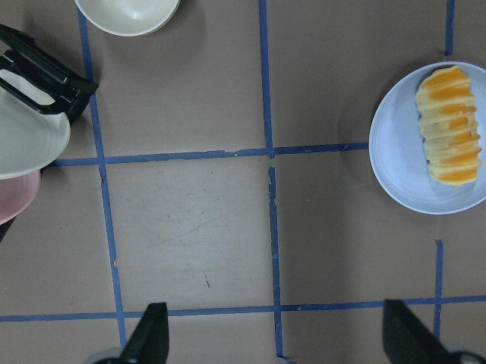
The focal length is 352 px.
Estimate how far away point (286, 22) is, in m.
0.46
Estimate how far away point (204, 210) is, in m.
0.51
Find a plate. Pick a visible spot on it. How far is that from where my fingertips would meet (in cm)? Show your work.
Where the fingertips would meet: at (272, 309), depth ≈ 16.0 cm
Plate: at (396, 160), depth ≈ 49.0 cm
Ahead = object depth − fingertip depth = 49.0 − 16.0 = 33.0 cm
Right of the fingertips ≈ 19.7 cm
Down from the fingertips ≈ -9.0 cm
Total distance = √(ahead² + right² + down²) = √(33.0² + 19.7² + (-9.0)²) = 39.5 cm
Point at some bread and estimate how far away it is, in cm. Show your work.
Location: (450, 125)
Edges: (441, 67), (457, 187)
Apparent span = √((457 − 441)² + (187 − 67)²) = 121 px
True span ≈ 15.4 cm
Distance from the camera = focal length × true span ÷ apparent span = 352 × 15.4 ÷ 121 = 44.8 cm
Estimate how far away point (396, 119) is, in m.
0.48
